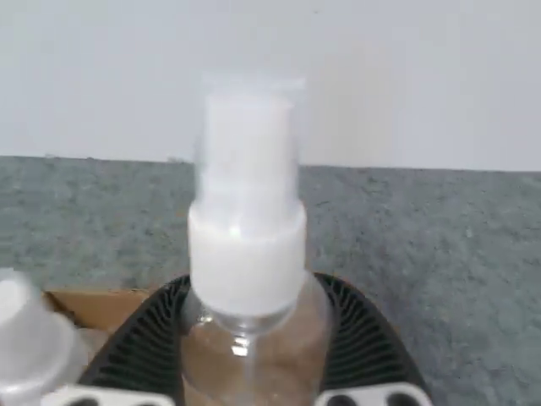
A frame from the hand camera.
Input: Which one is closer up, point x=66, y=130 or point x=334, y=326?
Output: point x=334, y=326
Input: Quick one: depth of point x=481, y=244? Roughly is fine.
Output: 13 in
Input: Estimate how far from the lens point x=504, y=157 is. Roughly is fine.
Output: 16 in
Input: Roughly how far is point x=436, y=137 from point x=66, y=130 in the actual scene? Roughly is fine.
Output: 14 in
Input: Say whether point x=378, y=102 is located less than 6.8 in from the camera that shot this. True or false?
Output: false
